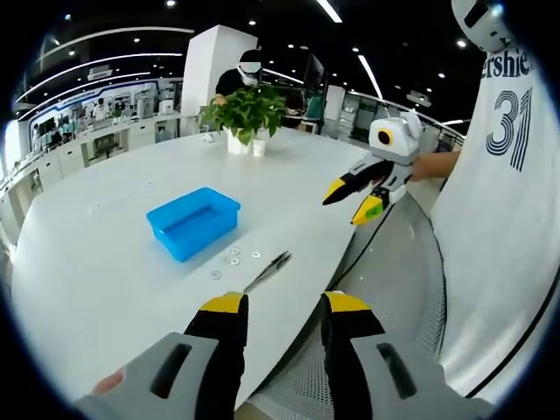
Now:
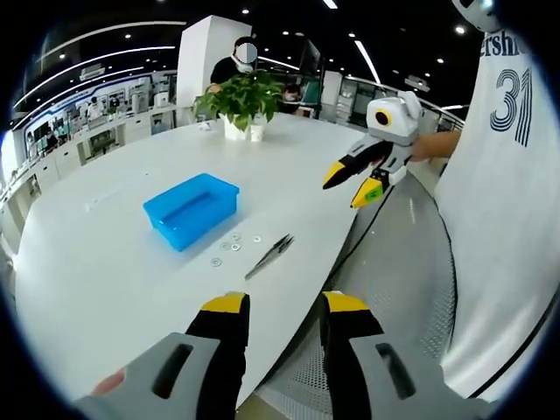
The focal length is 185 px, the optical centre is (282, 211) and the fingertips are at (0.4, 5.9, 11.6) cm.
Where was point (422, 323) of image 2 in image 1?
[411, 340]
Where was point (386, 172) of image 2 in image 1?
[386, 191]
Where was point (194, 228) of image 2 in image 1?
[196, 241]
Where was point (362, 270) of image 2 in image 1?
[359, 287]
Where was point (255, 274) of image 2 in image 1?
[254, 288]
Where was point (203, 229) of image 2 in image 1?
[204, 242]
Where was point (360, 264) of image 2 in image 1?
[356, 281]
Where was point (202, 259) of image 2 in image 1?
[203, 271]
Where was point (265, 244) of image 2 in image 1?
[264, 260]
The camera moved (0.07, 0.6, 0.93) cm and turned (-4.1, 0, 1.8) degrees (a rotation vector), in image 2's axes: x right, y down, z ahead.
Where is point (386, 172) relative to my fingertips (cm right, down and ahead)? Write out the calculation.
Same point in image 1: (386, 191)
Lens distortion: too large to triangulate
Depth by eye ≈ 21.8 cm
Right of the camera ≈ 14.1 cm
Down from the camera ≈ -5.2 cm
From the fingertips = (right, down, depth) - fingertips = (14.1, -5.2, 21.8) - (0.4, 5.9, 11.6) = (13.7, -11.1, 10.2) cm
Between the fingers? no
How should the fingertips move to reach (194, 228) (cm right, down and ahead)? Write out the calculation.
Same point in image 1: (196, 241)
Lens distortion: small
Corrected for the turn = (196, 241) rotated by (4.1, 0, -1.8) degrees = (198, 230)
Parallax in x = 198 - 194 = 4 px, too small to triangulate
Depth by eye ≈ 28.7 cm
Right of the camera ≈ -14.9 cm
Down from the camera ≈ 3.0 cm
From the fingertips = (right, down, depth) - fingertips = (-14.9, 3.0, 28.7) - (0.4, 5.9, 11.6) = (-15.3, -2.9, 17.1) cm
Between the fingers? no
